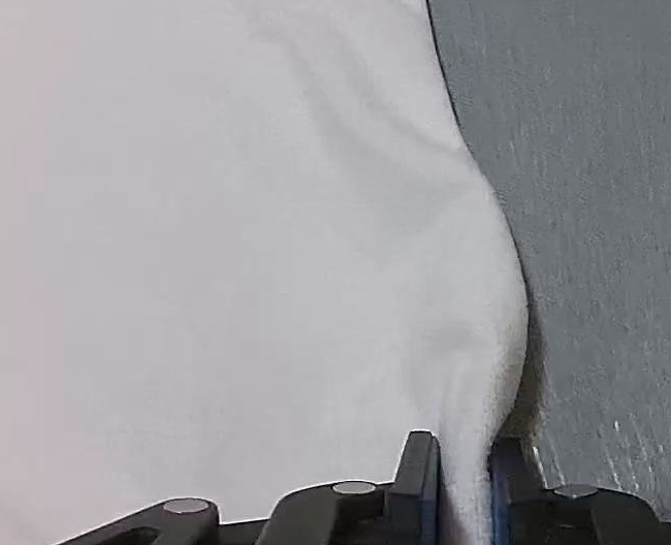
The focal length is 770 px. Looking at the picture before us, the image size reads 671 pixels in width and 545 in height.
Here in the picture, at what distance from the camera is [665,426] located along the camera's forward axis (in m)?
0.170

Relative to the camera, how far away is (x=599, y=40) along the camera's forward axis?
0.227 metres

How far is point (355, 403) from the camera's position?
16.9cm

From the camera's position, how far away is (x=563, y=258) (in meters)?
0.196

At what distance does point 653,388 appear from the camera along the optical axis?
0.175 m

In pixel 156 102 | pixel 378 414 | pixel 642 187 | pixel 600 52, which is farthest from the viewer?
pixel 156 102

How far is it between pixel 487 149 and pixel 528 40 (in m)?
0.045

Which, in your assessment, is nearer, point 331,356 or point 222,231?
point 331,356

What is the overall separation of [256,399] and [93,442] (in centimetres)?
4.6

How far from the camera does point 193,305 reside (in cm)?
20.1

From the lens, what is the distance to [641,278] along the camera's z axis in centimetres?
18.8

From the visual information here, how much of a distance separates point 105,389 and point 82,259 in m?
0.056

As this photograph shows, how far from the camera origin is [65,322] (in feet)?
0.737

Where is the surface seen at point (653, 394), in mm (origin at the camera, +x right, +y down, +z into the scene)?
(76, 30, 174)

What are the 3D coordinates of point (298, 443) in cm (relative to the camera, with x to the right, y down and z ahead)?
(-0.9, 3.8, 16.9)

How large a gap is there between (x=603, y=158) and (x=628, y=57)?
4.1 cm

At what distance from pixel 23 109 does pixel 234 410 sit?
16.5cm

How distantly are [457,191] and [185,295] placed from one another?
0.255ft

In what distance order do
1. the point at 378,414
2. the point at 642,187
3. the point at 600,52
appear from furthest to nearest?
the point at 600,52
the point at 642,187
the point at 378,414

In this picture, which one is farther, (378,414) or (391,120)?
(391,120)

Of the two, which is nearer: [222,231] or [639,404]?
[639,404]

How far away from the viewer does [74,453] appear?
0.608 ft

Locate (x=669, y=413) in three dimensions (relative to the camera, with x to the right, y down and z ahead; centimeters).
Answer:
(7.9, 3.4, 17.1)
